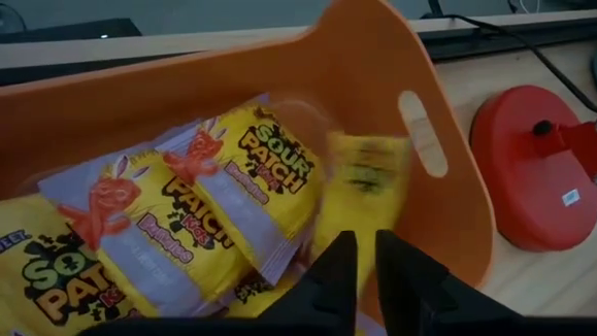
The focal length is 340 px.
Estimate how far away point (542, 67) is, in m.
0.35
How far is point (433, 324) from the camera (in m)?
0.06
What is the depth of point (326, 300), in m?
0.06
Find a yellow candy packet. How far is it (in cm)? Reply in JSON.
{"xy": [168, 254], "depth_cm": 12.5}
